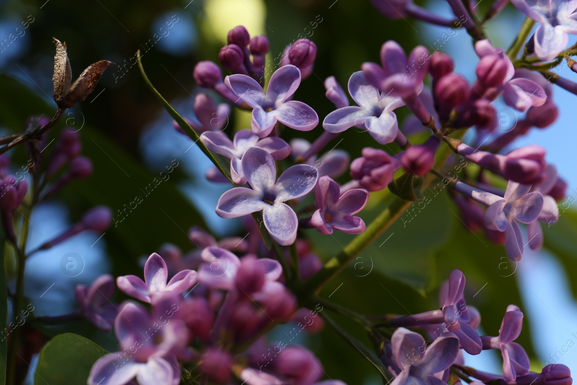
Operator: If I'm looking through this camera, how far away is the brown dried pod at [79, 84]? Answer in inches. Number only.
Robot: 5.5
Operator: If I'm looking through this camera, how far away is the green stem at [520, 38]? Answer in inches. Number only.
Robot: 6.3
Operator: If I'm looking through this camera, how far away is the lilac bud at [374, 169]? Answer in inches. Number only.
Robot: 5.4
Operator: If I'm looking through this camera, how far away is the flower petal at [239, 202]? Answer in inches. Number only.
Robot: 5.5
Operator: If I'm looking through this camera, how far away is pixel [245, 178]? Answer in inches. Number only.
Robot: 5.7
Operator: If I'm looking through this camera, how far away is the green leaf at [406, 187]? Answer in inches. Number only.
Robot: 5.7
